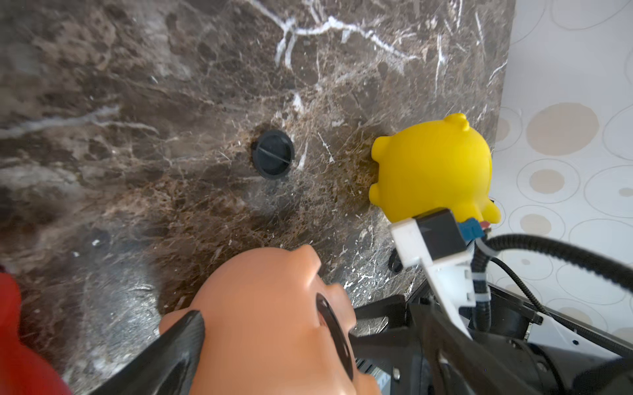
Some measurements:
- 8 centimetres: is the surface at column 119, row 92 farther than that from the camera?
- yep
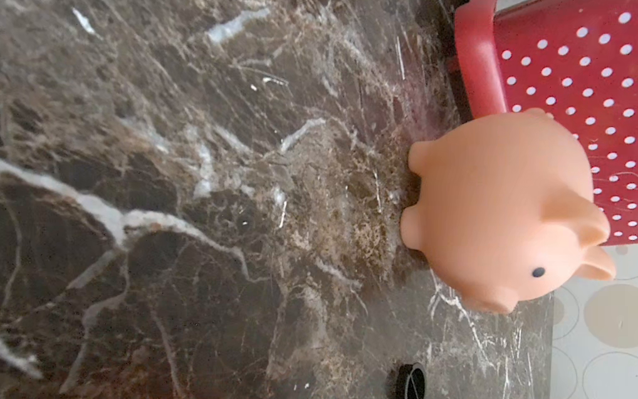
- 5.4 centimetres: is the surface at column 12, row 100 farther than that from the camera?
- yep
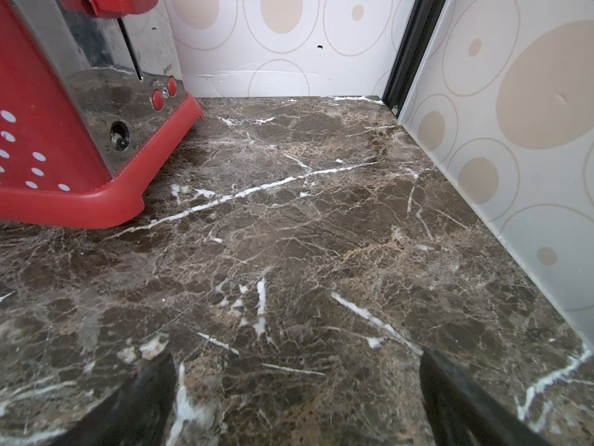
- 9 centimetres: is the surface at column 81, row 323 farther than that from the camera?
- yep
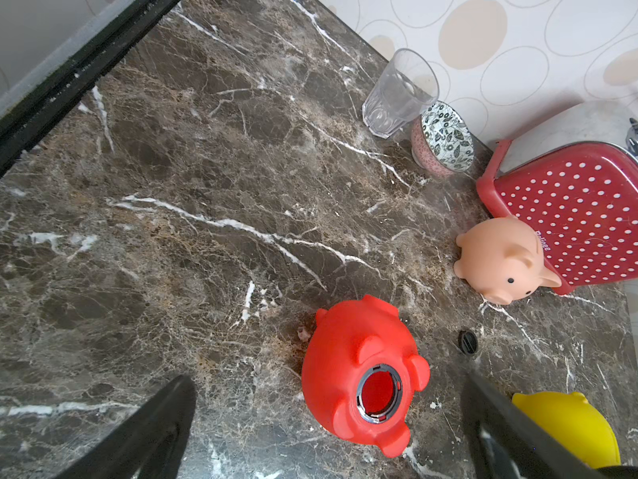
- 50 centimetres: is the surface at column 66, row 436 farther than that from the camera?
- nope
